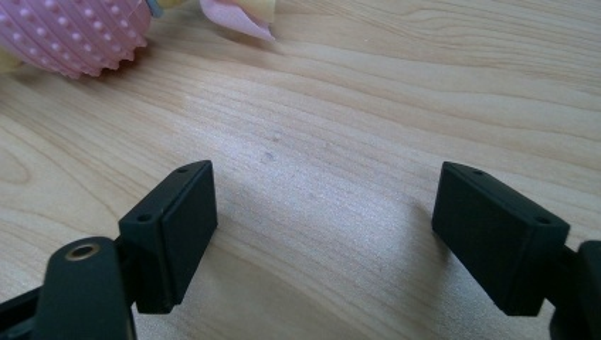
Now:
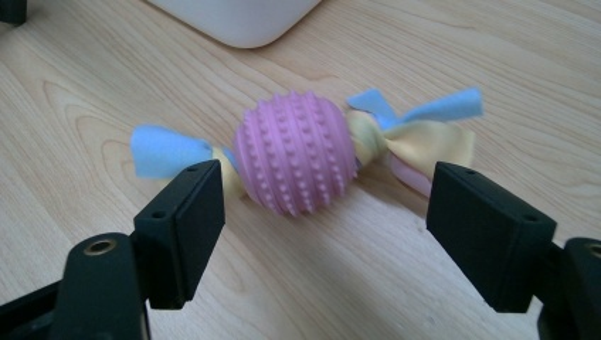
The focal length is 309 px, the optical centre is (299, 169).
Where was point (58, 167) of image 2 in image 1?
out of view
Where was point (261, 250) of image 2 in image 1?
[57, 133]
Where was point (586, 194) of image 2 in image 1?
[421, 18]
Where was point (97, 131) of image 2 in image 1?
out of view
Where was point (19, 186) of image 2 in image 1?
out of view
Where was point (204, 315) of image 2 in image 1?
out of view
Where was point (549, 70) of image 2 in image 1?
out of view
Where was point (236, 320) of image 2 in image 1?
[15, 215]
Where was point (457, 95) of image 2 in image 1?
out of view
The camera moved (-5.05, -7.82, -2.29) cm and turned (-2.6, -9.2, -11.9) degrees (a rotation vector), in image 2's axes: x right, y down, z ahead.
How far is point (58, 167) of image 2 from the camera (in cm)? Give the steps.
Match in image 1: out of view, so can't triangulate
Estimated depth: about 18.1 cm
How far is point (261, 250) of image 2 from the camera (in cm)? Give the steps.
Match in image 1: (57, 133)
Lens distortion: small
Without the rotation = (57, 133) rotated by (2.6, 9.2, 11.9) degrees = (139, 83)
Parallax in y = 83 - 250 = -167 px
Pixels from centre = 83 - 169 = -86 px
Depth = (focal length * move down - pixels from centre * move ahead) / parallax = (309 * (-7.82) - (-86) * (-2.29)) / (-167) = (-2416.38 - 196.94) / (-167) = -2613.32 / (-167) = 15.6 cm
